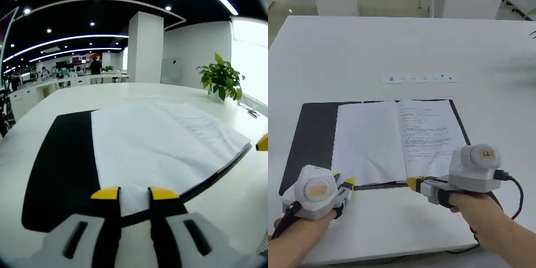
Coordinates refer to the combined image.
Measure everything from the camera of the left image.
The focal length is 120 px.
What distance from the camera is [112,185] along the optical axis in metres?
0.126

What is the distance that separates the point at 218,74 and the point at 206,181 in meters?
0.847

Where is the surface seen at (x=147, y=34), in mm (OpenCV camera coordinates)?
(328, -2398, 2057)

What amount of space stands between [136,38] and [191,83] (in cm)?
177.2

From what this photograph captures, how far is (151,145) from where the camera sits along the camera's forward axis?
19.4cm

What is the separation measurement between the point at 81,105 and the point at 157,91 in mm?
459

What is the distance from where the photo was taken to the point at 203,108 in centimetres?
43.9

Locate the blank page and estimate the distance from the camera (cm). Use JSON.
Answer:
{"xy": [144, 145], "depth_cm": 19.5}

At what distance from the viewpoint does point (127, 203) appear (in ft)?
0.351

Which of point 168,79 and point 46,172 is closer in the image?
point 46,172

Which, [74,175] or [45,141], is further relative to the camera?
[45,141]

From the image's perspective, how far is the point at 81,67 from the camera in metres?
3.772

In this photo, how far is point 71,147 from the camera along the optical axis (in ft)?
0.601

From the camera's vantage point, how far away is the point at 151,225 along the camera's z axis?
0.088 m

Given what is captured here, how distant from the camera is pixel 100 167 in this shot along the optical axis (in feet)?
0.487

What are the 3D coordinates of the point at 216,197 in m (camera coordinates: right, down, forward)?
(0.107, 0.083, 0.108)

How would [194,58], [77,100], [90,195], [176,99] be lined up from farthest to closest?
[194,58]
[176,99]
[77,100]
[90,195]

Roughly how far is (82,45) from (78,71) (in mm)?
3052
